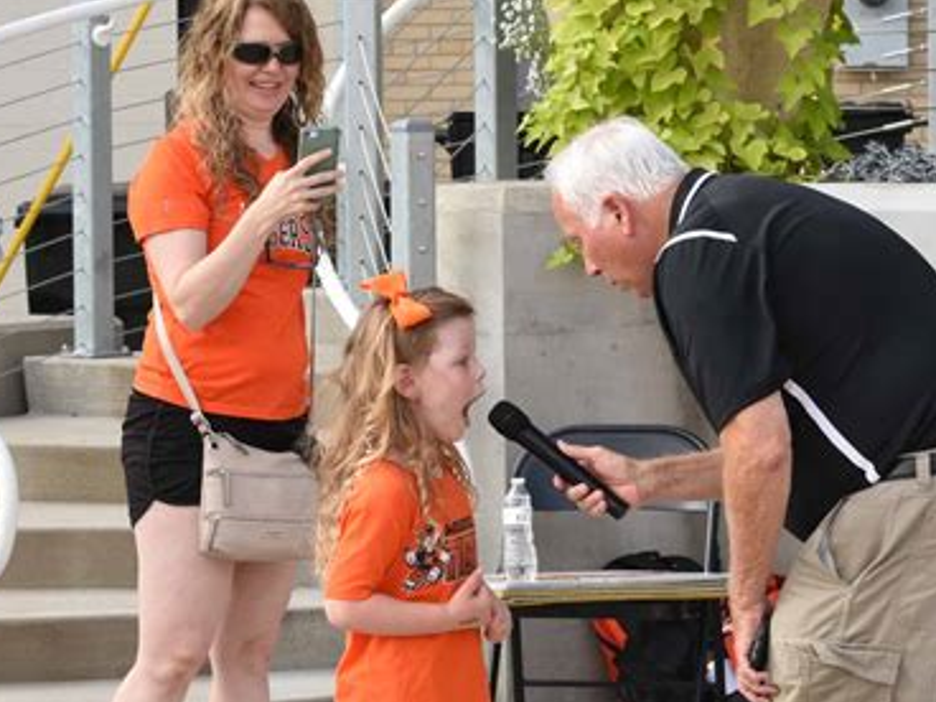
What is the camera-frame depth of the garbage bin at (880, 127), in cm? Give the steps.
Opposite edges: (837, 127), (914, 126)
Real span parallel to the image plane ~ 28.9 cm
Apparent span = sqrt((914 - 837)**2 + (127 - 126)**2) = 77 px
Focal length ~ 4610 px
Distance from the camera = focal length * real span / apparent span = 4610 * 28.9 / 77 = 1730.2 cm
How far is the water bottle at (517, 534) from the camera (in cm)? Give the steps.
Opposite edges: (519, 477), (520, 579)
Real span parallel to the image plane ~ 22.4 cm
Apparent span = sqrt((520 - 519)**2 + (579 - 477)**2) = 102 px
Distance from the camera = focal length * real span / apparent span = 4610 * 22.4 / 102 = 1012.4 cm
